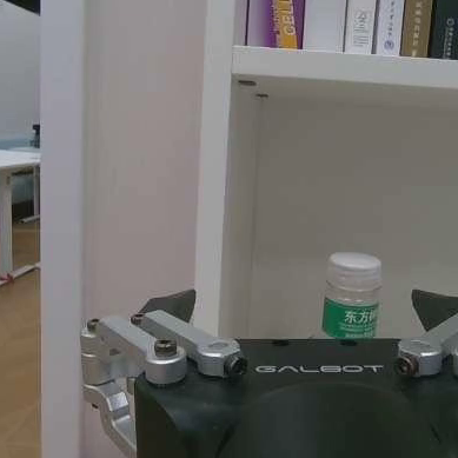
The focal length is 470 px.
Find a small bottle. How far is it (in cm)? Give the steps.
Position in the image: (353, 277)
Endpoints: (326, 293), (378, 299)
Size in the image = √((378 − 326)² + (299 − 293)²) = 52 px
Actual size ≈ 3.8 cm
Distance from the camera = focal length × actual size ÷ size in the image = 470 × 3.8 ÷ 52 = 34.3 cm
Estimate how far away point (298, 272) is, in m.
0.557
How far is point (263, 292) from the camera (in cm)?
56.1
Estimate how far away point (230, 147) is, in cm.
31.4
